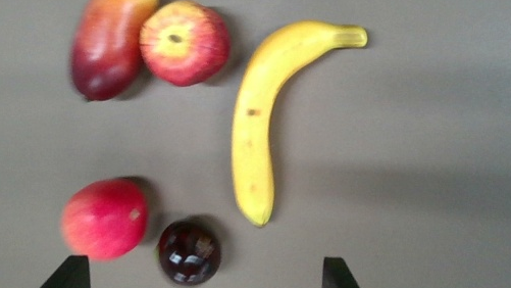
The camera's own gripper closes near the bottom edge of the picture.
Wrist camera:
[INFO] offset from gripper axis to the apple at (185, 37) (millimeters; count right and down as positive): [-26, -120]
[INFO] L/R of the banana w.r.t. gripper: right
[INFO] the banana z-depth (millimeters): 316
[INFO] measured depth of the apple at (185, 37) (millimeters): 309
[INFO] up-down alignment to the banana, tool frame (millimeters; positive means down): -113
